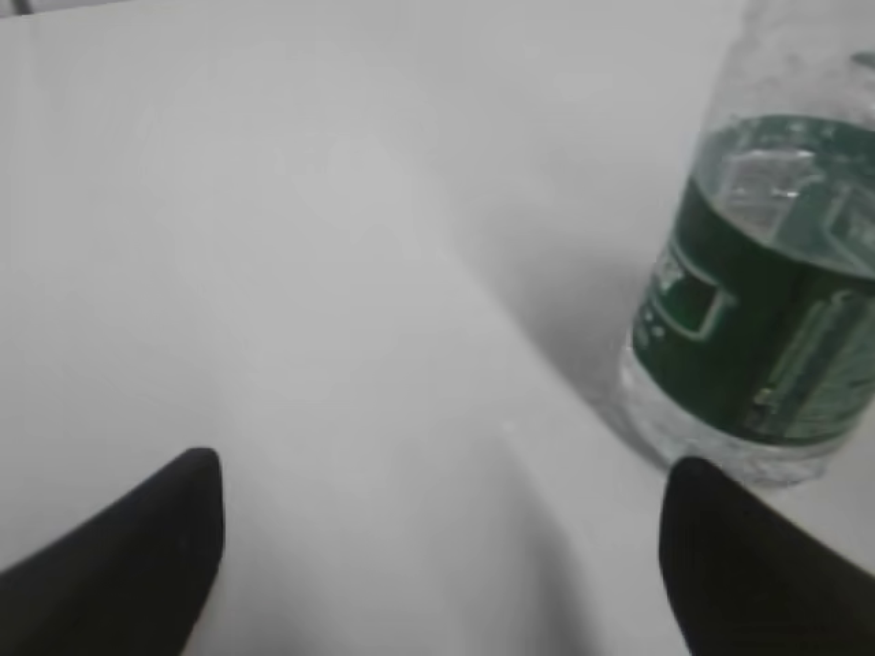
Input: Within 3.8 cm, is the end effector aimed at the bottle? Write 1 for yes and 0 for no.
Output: 0
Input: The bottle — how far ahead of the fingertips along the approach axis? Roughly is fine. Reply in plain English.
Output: Around 3 cm forward.
